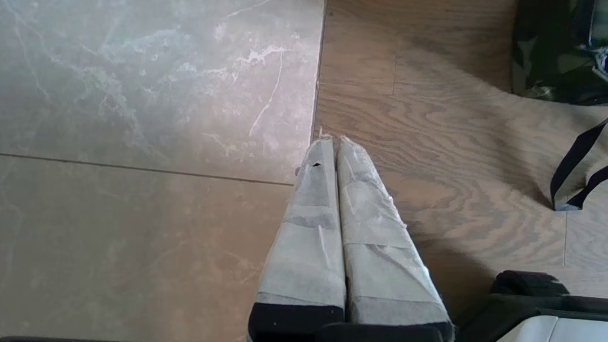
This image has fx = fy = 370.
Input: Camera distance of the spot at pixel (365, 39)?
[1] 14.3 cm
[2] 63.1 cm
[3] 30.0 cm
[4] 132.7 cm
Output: [2] 63.1 cm
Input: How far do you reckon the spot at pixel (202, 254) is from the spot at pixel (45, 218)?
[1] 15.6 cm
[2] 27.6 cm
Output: [2] 27.6 cm
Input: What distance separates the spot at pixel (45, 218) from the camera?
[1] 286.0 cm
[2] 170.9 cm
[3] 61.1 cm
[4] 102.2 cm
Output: [3] 61.1 cm
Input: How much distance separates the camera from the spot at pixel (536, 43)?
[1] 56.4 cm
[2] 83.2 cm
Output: [1] 56.4 cm
